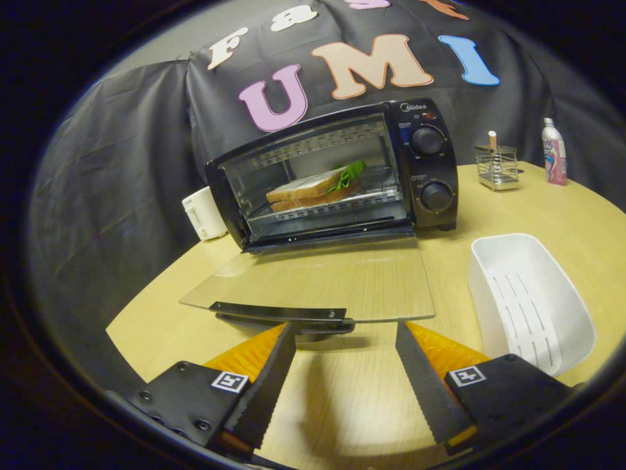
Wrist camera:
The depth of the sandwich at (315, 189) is 291 millimetres.
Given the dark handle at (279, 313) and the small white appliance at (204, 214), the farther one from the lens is the small white appliance.
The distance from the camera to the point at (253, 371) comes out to 79 millimetres.
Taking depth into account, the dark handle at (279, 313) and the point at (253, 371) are 65 millimetres apart.
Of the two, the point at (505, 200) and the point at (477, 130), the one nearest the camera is the point at (505, 200).
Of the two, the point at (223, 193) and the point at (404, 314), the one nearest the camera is the point at (404, 314).
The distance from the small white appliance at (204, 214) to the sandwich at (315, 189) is 425 millimetres.
